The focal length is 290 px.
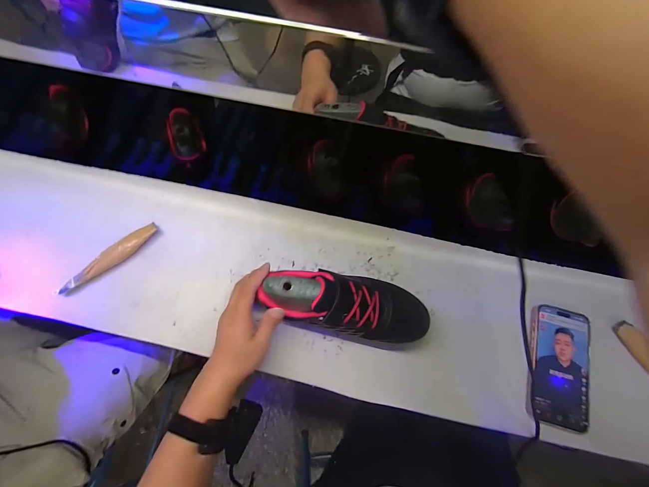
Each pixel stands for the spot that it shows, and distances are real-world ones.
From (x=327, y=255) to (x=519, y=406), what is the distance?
0.366 m

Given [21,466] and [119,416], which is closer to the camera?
[21,466]

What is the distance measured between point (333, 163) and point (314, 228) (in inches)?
4.80

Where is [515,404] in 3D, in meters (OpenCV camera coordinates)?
(0.285, 0.241, 0.428)

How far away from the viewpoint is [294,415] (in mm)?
1109

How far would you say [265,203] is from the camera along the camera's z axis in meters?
0.520

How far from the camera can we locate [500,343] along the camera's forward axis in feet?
1.501

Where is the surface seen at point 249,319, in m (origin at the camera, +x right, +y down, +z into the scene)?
(-0.099, 0.101, 0.379)

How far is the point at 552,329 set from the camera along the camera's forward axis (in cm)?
44.1

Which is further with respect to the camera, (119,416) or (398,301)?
(119,416)

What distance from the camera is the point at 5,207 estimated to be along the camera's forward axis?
1.656 ft

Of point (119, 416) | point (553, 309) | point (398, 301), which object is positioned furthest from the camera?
point (119, 416)

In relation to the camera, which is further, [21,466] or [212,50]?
[212,50]

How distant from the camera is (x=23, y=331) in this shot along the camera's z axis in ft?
1.996

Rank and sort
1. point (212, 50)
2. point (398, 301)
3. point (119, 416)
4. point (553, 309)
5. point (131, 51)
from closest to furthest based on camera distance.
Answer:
1. point (398, 301)
2. point (553, 309)
3. point (119, 416)
4. point (131, 51)
5. point (212, 50)

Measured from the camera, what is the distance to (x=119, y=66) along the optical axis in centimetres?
62.8

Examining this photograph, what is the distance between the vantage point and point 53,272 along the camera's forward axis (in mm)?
470

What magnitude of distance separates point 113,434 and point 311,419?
0.717 metres

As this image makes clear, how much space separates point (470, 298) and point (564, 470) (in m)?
0.919

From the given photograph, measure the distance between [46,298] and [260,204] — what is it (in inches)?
14.40

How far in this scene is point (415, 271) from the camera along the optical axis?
48.0 cm

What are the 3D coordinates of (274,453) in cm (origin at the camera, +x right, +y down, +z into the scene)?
(-18.5, 78.3, 106.8)

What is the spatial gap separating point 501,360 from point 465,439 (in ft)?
0.489
